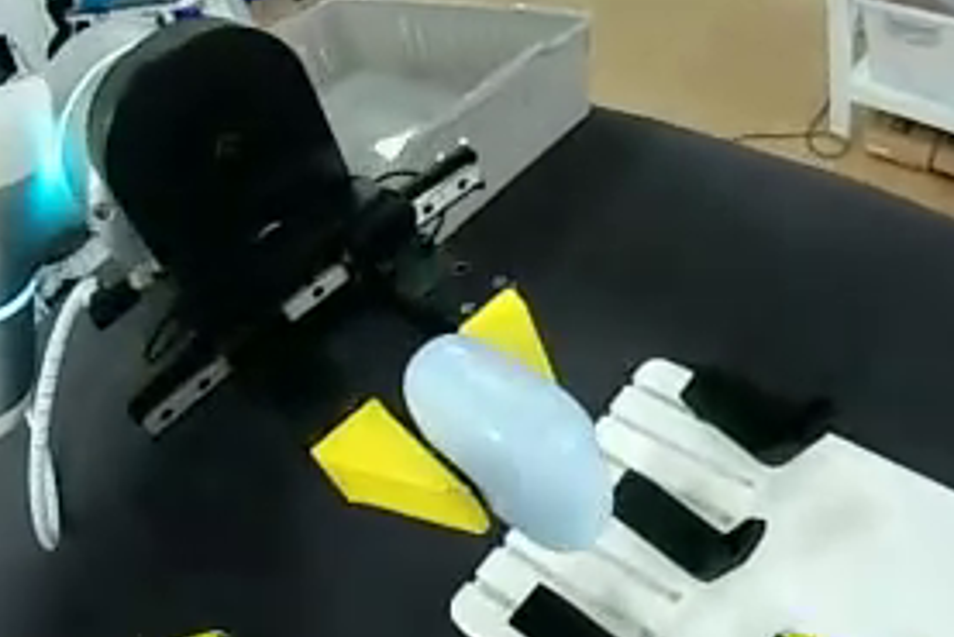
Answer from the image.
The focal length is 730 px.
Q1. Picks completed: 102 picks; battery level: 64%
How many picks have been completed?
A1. 102 picks have been completed.

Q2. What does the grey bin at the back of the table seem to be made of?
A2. The grey bin seems to be made of plastic.

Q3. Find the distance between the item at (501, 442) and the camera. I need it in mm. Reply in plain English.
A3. Somewhere near 149 millimeters.

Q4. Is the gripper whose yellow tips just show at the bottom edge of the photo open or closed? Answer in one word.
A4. Open

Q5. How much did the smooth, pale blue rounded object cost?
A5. I can't tell from the photo what the pale blue object cost.

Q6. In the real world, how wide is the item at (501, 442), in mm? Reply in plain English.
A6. About 27 millimeters, judging by the image.

